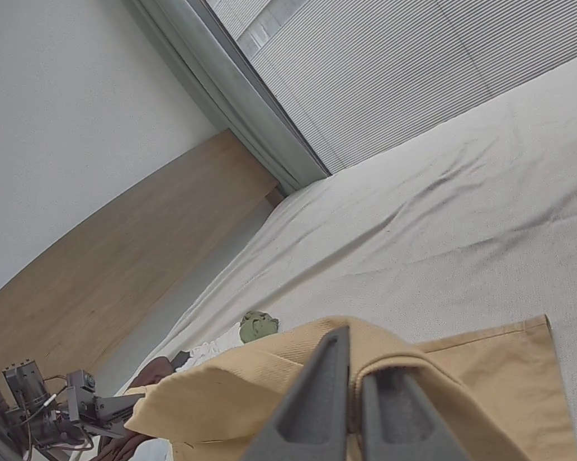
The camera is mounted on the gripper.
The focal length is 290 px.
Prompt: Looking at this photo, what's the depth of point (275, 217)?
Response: 1.32 m

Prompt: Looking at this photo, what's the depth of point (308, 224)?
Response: 0.93 m

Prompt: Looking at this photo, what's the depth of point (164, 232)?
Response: 1.13 m

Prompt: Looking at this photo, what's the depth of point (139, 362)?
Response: 0.96 m

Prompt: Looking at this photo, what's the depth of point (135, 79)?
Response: 1.24 m

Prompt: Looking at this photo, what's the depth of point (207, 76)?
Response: 1.24 m

